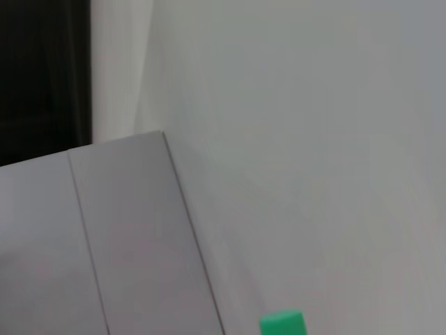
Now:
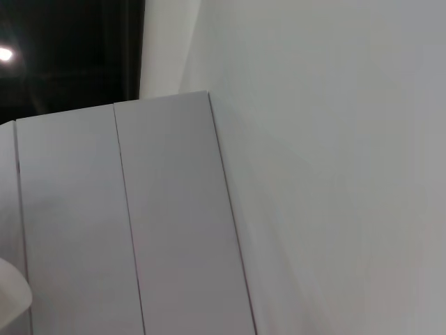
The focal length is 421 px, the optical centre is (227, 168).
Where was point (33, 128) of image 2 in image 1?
out of view
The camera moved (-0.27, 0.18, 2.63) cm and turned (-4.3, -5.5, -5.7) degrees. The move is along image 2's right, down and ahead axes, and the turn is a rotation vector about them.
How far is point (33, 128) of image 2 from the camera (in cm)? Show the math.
Match in image 1: out of view, so can't triangulate
Depth ≈ 64.2 cm
